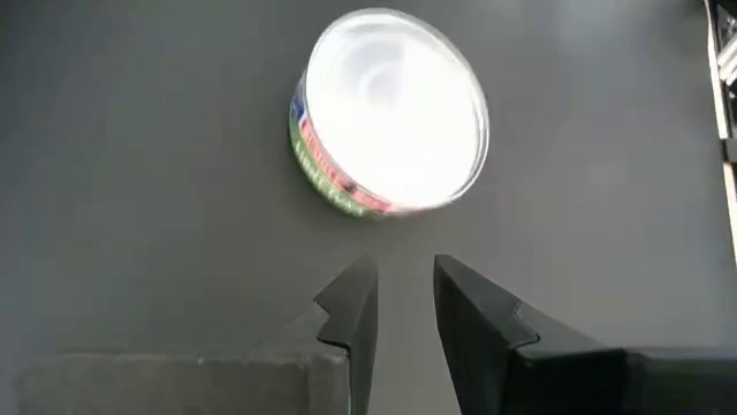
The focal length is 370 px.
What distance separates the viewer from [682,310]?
268mm

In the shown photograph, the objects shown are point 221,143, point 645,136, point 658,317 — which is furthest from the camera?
point 645,136

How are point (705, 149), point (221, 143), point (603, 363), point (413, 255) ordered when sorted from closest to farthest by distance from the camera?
point (603, 363)
point (221, 143)
point (413, 255)
point (705, 149)

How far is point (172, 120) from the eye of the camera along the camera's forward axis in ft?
0.473

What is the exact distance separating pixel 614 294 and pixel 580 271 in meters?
0.033

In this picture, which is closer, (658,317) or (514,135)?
(514,135)

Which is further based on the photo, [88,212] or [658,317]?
[658,317]

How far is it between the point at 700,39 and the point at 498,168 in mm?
351

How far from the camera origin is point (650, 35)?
33.6cm

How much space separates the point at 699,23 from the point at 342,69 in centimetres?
45.5

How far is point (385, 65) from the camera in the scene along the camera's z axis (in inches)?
6.20

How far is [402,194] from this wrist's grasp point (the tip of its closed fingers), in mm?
44

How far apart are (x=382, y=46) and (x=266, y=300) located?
0.376 ft

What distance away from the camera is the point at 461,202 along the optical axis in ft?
0.651

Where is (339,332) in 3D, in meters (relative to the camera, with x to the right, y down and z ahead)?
(-0.006, 0.020, 0.063)

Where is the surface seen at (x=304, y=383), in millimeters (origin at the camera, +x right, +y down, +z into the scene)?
(-6, 16, 35)

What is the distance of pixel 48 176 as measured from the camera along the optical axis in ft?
0.405

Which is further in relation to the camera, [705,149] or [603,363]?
[705,149]

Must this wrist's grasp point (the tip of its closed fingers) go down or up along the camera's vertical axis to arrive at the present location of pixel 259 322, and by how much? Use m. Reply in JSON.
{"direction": "down", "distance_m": 0.023}

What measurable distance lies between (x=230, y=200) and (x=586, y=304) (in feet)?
0.690

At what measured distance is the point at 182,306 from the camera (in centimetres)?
13.2

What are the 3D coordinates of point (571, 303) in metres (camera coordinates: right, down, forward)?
(0.118, 0.054, 0.219)

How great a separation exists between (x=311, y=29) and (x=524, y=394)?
0.585 ft

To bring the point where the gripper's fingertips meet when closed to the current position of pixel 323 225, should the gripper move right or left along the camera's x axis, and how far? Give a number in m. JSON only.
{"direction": "left", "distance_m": 0.031}

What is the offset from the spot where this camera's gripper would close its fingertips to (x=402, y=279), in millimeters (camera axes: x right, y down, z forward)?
(4, 12, 64)

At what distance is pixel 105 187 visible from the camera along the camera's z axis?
13.0cm

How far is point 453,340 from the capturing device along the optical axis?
8.8 centimetres
